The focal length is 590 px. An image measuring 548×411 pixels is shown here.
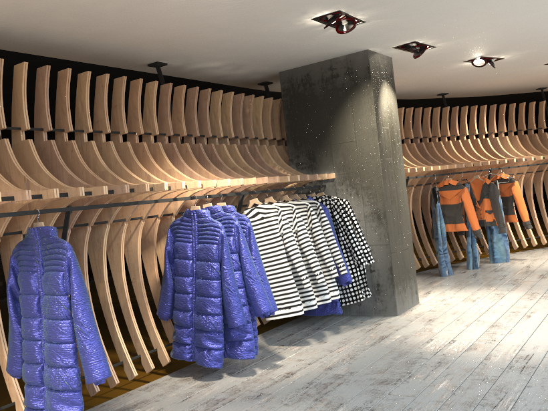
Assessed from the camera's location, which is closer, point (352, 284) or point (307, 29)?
point (307, 29)

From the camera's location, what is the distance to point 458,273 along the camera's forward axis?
27.6 ft

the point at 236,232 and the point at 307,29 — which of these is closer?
the point at 236,232

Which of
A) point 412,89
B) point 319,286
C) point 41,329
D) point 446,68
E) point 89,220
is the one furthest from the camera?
point 412,89

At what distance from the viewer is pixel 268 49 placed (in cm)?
568

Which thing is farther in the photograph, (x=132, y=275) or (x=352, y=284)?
(x=352, y=284)

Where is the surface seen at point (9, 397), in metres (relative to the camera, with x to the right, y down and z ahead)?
(-2.15, 1.56, 4.86)

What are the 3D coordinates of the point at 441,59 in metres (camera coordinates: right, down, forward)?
(2.00, -1.74, 7.03)

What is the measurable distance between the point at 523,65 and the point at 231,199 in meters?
4.76

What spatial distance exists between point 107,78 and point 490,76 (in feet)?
19.5

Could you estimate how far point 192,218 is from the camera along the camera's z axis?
4.67 metres

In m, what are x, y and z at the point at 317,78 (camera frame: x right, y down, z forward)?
(0.48, -1.39, 6.45)

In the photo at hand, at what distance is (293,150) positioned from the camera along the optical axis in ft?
22.0

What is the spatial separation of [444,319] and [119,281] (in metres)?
3.09

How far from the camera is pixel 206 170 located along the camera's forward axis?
551 cm

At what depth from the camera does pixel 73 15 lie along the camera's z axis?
4.15 meters

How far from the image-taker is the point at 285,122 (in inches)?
265

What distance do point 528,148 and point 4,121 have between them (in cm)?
859

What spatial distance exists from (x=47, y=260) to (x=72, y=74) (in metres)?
3.41

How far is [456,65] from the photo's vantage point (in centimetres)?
752

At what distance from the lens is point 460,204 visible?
844 centimetres

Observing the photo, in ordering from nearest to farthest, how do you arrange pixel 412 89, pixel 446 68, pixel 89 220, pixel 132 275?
pixel 89 220
pixel 132 275
pixel 446 68
pixel 412 89

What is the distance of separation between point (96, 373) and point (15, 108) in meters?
2.09
